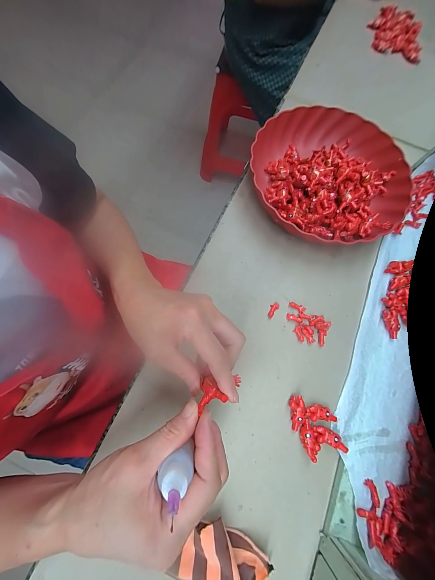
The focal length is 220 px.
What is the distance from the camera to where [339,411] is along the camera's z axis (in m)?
0.28

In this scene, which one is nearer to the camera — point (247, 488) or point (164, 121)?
point (247, 488)

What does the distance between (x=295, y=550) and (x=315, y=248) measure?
372 millimetres

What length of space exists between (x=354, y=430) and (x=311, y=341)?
0.11 meters

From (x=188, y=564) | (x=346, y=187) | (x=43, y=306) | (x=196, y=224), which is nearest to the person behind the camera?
(x=43, y=306)

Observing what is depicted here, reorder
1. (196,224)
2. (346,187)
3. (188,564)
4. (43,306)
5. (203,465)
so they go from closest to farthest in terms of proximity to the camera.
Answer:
(203,465)
(43,306)
(188,564)
(346,187)
(196,224)

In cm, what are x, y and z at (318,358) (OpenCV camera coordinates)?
(13.8, 9.5, 29.8)

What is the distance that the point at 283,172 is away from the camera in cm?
34.3

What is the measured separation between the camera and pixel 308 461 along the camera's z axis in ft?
0.86

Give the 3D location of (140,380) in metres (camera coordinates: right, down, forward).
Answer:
(-0.099, 0.116, 0.279)

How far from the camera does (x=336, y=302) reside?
0.32 m

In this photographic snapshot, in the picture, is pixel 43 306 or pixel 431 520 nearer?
pixel 43 306

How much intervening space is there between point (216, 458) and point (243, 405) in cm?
12.6

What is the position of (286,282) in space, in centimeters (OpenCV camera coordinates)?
(10.3, -1.2, 32.4)

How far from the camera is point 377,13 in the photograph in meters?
0.48

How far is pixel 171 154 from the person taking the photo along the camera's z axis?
145.4 centimetres

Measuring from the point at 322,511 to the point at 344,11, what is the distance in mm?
943

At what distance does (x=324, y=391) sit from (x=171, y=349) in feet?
0.74

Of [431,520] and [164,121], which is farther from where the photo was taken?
[164,121]

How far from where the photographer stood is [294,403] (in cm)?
27.2

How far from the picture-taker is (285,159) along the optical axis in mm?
364

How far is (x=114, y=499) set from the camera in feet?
0.44

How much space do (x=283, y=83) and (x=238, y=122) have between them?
70.8 cm
